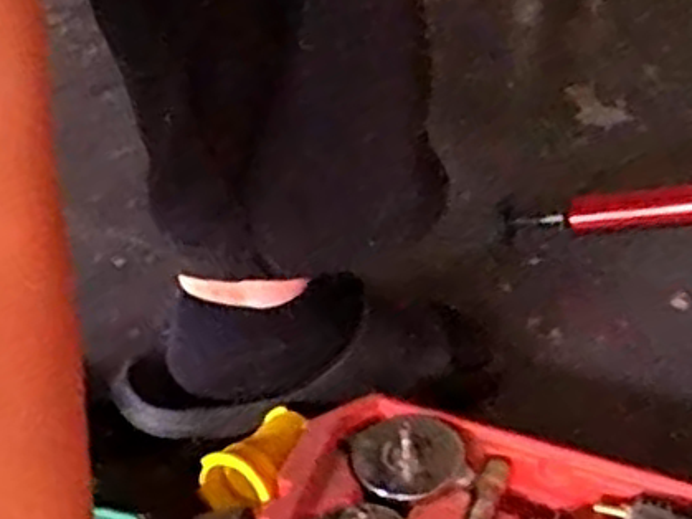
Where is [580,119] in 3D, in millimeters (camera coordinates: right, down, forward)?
(259, -153, 1135)

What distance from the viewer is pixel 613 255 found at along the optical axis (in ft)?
3.012

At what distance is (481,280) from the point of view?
888 mm

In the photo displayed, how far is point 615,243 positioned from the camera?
91.3 centimetres

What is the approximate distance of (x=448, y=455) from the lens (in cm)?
63.9

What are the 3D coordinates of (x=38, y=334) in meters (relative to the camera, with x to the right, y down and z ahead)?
(-0.094, 0.023, 0.320)

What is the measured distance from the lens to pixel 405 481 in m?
0.622

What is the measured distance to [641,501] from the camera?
0.619 m

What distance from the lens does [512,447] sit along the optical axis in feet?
2.120

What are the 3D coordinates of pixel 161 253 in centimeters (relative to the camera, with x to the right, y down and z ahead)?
(-11.2, -0.3, 63.2)

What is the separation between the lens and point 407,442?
63.2 cm

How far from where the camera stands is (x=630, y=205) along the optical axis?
88.7 cm
